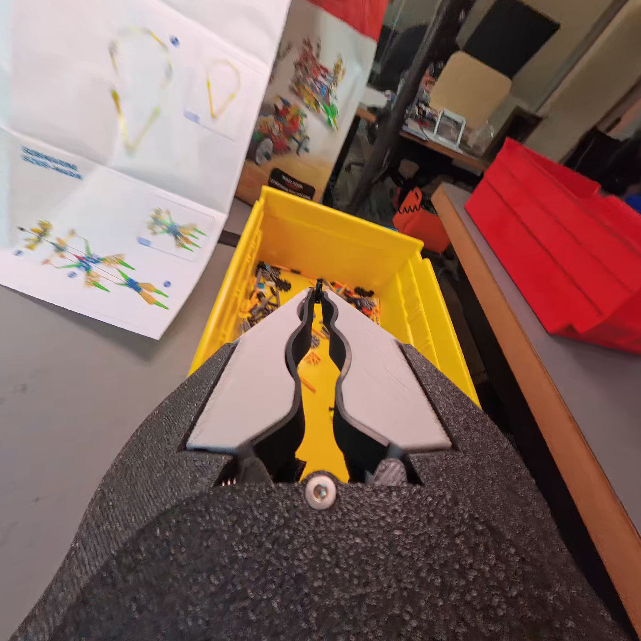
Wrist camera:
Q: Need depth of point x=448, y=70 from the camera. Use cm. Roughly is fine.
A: 131 cm.
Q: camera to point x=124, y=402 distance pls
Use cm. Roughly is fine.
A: 22 cm.
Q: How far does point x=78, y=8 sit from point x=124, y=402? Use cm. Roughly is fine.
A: 32 cm.
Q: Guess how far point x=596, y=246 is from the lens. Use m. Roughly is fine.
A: 0.26 m.
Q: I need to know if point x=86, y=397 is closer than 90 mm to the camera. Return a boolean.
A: False
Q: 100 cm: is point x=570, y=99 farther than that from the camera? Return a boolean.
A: True
